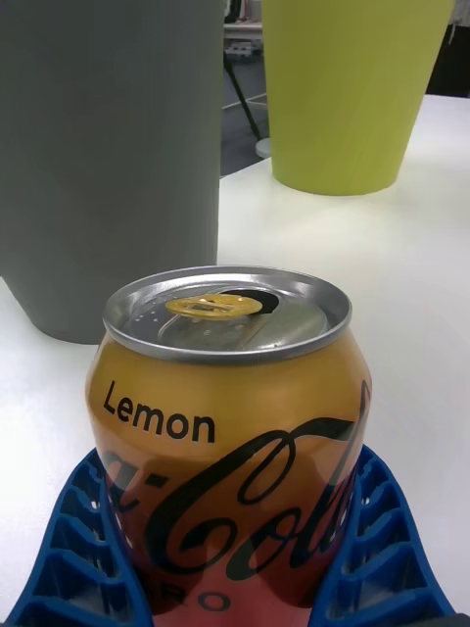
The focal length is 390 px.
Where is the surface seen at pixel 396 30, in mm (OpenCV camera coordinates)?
(143, -250, 335)

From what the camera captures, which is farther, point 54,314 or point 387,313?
point 387,313

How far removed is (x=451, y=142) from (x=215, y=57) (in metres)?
0.525

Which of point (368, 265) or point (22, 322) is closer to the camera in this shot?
point (22, 322)

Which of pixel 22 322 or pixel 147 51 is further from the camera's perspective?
pixel 22 322

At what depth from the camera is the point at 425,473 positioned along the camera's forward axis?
192 mm

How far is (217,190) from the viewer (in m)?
0.273

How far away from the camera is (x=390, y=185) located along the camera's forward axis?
0.468m

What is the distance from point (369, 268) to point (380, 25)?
211mm

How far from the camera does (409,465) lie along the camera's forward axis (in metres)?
0.195

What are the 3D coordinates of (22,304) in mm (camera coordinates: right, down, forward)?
(-153, -8, 276)

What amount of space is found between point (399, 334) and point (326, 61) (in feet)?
0.878

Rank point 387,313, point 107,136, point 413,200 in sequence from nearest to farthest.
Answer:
point 107,136 → point 387,313 → point 413,200

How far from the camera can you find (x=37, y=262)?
229 millimetres

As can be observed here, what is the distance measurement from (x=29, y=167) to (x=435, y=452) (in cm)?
25.1

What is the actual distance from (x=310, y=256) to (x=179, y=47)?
0.696ft

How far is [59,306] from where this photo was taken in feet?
0.835

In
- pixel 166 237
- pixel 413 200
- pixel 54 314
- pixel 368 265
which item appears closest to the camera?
pixel 166 237

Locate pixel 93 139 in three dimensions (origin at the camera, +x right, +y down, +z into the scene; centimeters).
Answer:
(-6.7, -8.4, 18.2)

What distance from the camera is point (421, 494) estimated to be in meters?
0.184

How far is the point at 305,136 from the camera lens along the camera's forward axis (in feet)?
1.367

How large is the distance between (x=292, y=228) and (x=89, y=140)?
0.818ft

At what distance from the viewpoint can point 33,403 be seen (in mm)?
236
